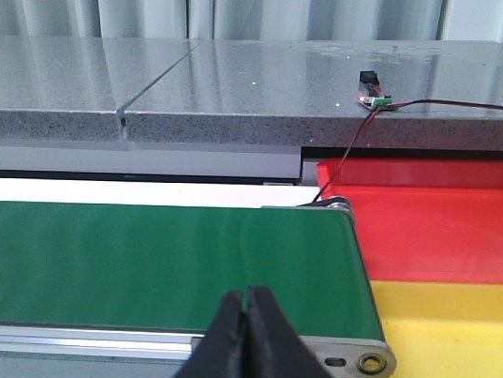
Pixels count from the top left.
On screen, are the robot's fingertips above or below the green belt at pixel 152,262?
The robot's fingertips appear below the green belt at pixel 152,262 in the image.

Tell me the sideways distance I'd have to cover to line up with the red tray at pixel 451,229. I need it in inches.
Probably 8.6 inches to the right.

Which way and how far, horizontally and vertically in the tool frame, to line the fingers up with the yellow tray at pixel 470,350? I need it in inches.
It's 6.4 inches to the right and 6.0 inches down in the gripper's frame.

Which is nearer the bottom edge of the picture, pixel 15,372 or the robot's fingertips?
Pixel 15,372 is closer to the bottom edge than the robot's fingertips.

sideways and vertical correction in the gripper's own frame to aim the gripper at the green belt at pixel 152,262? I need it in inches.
To line the gripper up with the green belt at pixel 152,262 in its own frame, it should move 2.7 inches to the left and 3.4 inches down.

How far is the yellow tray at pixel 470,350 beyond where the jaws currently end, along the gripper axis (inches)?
7.2 inches.

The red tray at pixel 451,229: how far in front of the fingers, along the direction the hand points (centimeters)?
35.8 centimeters forward.

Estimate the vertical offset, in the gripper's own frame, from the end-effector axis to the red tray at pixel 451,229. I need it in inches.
For the arm to point straight at the red tray at pixel 451,229, its up/down shift in the tool frame is 5.3 inches down.

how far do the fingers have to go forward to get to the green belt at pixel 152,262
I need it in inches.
7.5 inches.

